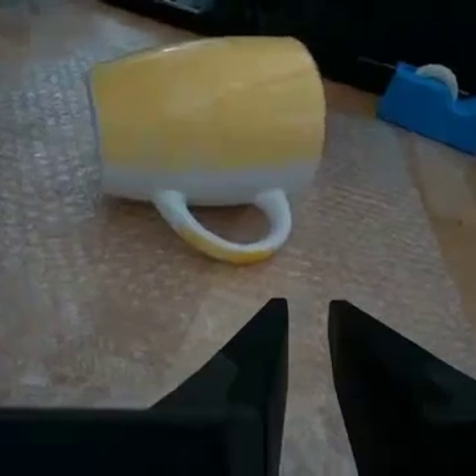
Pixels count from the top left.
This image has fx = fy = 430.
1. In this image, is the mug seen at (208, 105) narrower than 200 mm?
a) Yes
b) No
a
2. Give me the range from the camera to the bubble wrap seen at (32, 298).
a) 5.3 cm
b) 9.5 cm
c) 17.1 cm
c
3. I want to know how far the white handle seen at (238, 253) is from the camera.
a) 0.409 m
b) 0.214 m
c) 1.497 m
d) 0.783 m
b
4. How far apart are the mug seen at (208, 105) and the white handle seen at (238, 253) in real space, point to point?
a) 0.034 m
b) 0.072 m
b
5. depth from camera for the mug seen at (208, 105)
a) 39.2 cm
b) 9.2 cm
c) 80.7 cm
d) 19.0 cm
d
